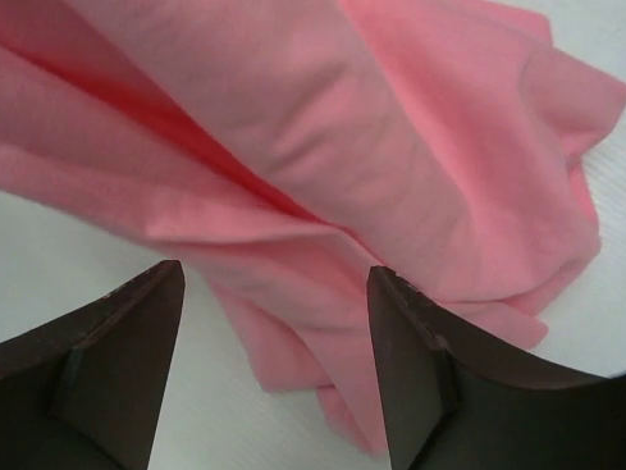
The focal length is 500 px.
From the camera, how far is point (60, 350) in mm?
81

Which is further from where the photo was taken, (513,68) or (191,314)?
(191,314)

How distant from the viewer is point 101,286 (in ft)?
1.06

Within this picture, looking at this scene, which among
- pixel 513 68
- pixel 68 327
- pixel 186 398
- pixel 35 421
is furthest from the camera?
pixel 186 398

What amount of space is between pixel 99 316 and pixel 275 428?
8.34 inches

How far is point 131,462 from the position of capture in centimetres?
11.0

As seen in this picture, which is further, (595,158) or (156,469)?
(156,469)

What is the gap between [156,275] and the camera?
0.13 m

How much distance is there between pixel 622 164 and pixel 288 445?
0.23 m

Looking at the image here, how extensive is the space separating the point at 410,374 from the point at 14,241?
1.095 feet

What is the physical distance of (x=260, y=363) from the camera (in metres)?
0.29

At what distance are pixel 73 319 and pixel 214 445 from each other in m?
0.23

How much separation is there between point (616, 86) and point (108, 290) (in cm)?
31.3

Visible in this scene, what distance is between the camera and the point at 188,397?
303mm

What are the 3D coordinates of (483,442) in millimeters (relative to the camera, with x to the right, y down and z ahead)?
(22, 27, 66)

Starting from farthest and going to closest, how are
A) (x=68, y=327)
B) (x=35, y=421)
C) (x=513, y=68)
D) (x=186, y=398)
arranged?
(x=186, y=398), (x=513, y=68), (x=68, y=327), (x=35, y=421)

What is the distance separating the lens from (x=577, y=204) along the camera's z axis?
25.2 centimetres

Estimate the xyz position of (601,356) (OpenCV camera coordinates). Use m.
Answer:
(0.143, 0.060, 0.254)

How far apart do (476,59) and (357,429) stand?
20.2 centimetres

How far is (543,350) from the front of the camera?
26.0 cm

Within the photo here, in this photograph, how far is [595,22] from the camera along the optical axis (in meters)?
0.27

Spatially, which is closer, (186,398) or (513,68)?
(513,68)

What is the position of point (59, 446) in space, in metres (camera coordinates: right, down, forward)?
(-0.039, 0.033, 0.076)
